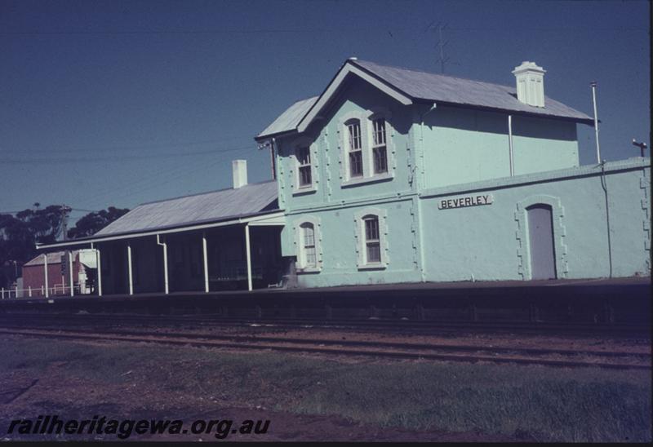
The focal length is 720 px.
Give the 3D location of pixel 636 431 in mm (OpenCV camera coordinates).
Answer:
(2644, 1773, 6176)

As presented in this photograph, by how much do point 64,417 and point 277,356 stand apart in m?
4.46

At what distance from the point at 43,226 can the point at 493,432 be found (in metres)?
65.6

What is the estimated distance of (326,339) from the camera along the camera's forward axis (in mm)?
14664

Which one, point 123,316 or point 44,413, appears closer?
point 44,413

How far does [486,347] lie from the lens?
39.1ft

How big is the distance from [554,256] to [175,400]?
11.3 m

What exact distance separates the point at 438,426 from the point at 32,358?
1065 cm

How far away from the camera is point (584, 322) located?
13797mm

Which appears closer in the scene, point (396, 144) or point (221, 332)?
point (221, 332)

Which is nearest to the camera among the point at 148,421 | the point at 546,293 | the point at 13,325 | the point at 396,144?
the point at 148,421

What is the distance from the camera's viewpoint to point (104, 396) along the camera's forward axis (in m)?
9.90

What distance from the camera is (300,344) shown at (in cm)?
1448

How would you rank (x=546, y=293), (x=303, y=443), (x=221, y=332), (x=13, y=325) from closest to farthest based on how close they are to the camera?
1. (x=303, y=443)
2. (x=546, y=293)
3. (x=221, y=332)
4. (x=13, y=325)

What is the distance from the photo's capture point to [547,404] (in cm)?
716

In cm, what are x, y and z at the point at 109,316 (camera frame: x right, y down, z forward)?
(-799, 345, 2669)

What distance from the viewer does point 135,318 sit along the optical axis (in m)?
24.8

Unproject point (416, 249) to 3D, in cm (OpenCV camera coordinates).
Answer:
(261, 74, 2095)

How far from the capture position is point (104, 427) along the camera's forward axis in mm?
7965

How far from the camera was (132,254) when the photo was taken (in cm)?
3591

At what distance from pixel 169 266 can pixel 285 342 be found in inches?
767

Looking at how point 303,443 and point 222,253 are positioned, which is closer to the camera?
point 303,443

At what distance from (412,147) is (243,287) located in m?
9.91
